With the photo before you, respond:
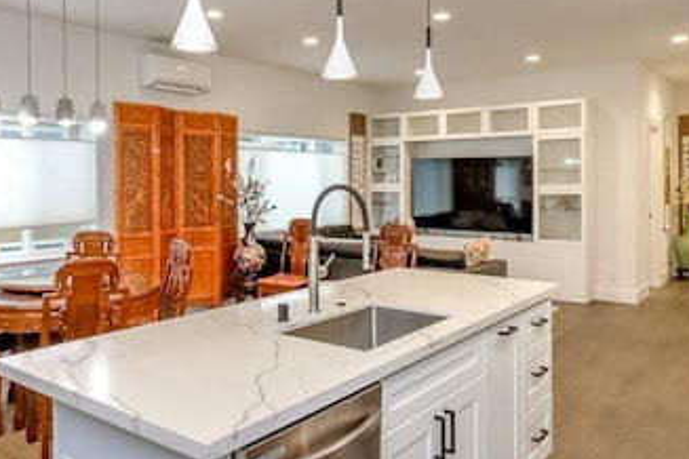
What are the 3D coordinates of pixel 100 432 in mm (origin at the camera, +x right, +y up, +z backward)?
(-605, -500, -1436)

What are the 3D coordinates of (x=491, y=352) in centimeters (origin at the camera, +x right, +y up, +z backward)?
(54, -47, -249)

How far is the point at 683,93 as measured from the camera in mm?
10021

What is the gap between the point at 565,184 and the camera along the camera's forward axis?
7623mm

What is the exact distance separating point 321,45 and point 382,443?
5.13 m

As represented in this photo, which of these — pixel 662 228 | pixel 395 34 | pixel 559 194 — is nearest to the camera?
pixel 395 34

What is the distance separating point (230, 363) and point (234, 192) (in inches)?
199

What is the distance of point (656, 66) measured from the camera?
8.14 m

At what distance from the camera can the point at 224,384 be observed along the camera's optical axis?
1.53 meters

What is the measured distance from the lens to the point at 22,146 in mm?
4732

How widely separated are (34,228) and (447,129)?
5.47 meters

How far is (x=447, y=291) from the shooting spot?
2928mm

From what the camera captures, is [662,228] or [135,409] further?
[662,228]

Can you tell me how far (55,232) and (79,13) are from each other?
191cm

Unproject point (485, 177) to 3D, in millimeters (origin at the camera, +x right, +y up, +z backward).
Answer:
(1732, 680, -8166)

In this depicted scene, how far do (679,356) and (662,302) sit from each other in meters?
2.59

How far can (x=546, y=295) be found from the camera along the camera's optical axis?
3.03 meters

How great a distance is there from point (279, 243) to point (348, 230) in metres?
1.20

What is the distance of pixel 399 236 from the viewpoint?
5228 millimetres

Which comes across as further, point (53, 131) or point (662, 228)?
point (662, 228)

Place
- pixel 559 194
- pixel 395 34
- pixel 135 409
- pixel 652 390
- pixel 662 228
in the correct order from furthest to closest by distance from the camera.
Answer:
pixel 662 228 → pixel 559 194 → pixel 395 34 → pixel 652 390 → pixel 135 409

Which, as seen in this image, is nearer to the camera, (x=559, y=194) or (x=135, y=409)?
(x=135, y=409)

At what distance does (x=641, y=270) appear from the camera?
803cm
